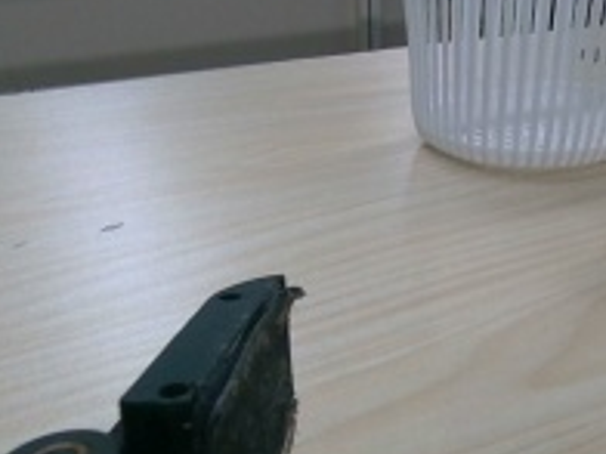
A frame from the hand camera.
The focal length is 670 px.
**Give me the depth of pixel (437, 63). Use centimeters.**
around 30cm

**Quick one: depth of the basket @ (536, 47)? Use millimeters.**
around 268mm

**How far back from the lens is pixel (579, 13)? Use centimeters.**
around 26cm

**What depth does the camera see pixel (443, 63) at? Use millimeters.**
around 294mm

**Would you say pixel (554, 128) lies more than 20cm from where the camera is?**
yes

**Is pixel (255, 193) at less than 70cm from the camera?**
yes

